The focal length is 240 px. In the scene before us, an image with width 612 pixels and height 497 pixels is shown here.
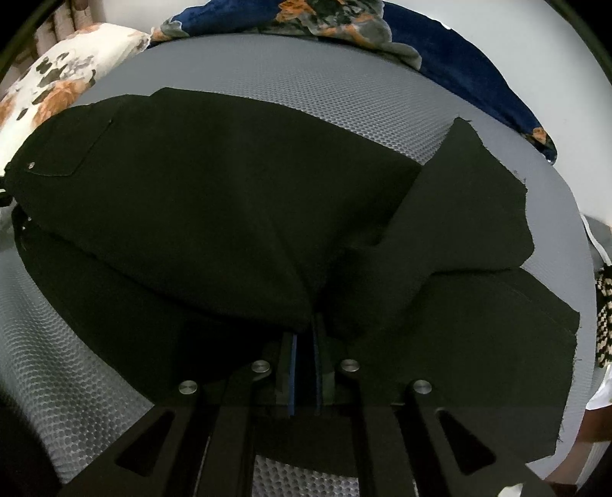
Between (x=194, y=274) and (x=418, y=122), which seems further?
(x=418, y=122)

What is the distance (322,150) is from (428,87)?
305 millimetres

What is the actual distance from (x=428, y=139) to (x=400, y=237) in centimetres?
16.9

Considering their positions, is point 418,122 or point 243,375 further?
point 418,122

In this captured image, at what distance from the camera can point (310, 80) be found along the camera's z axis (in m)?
0.23

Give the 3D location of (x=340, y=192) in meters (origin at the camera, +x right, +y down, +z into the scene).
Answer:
(0.023, -0.043, 0.143)

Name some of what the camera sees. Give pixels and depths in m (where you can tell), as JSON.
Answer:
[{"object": "pants", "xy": [214, 207], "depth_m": 0.129}, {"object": "black-and-white patterned cloth", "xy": [604, 317]}]

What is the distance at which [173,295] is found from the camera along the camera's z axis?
0.11 metres

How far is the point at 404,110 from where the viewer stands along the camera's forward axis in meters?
0.23

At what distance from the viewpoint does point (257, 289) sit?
0.11 metres

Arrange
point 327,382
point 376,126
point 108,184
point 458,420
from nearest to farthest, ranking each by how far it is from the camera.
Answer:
point 458,420
point 327,382
point 108,184
point 376,126

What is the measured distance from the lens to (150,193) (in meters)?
0.13

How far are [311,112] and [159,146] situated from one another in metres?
0.15

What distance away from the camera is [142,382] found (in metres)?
0.10

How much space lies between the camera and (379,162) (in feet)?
0.50

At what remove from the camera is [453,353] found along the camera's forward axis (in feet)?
0.35

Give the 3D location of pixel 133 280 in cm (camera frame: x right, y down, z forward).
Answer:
(-10.3, 1.2, 11.4)

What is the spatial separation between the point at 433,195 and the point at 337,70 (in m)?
0.26
